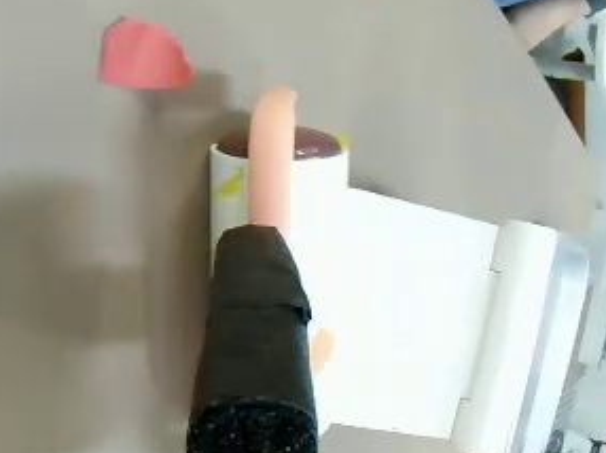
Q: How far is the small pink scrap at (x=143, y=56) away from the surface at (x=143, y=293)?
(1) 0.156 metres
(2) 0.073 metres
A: (2) 0.073 metres
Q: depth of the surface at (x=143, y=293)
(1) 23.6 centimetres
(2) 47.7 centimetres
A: (1) 23.6 centimetres
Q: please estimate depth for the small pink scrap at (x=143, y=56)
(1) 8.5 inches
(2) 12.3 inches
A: (1) 8.5 inches
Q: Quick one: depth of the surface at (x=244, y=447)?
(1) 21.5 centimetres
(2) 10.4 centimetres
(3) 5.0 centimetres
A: (2) 10.4 centimetres
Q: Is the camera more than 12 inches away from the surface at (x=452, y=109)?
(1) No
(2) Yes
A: (2) Yes
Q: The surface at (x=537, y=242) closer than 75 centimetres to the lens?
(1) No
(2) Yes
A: (2) Yes
